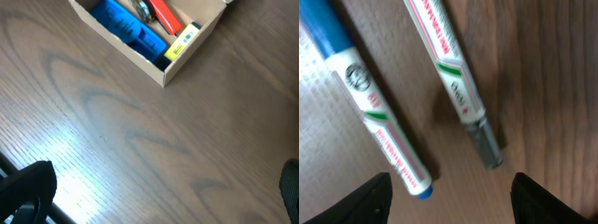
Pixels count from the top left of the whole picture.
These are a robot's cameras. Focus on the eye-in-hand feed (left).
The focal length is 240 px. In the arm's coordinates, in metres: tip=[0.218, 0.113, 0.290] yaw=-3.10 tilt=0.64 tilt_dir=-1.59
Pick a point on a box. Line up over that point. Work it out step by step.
Box: at (154, 18)
Going straight down, the gripper lands at: (158, 149)
Offset right in the picture ≈ -0.011 m
Offset up in the picture ≈ 0.222 m
Picture right, in the arm's axes = (cos(yaw), sin(yaw)) = (cos(-3.10), sin(-3.10)) = (-0.999, -0.042)
Picture up, in the arm's axes = (-sin(yaw), cos(yaw)) = (0.042, -0.999)
Move = offset right · picture right + offset up · picture up = -0.011 · (-0.999, -0.042) + 0.222 · (0.042, -0.999) = (0.020, -0.221) m
New position = tip + move = (0.218, 0.113) + (0.020, -0.221) = (0.238, -0.108) m
Distance to move = √(0.020² + (-0.221)²) = 0.222 m
Lined up to begin with (within 0.02 m)? 0.222 ≥ 0.02, so no
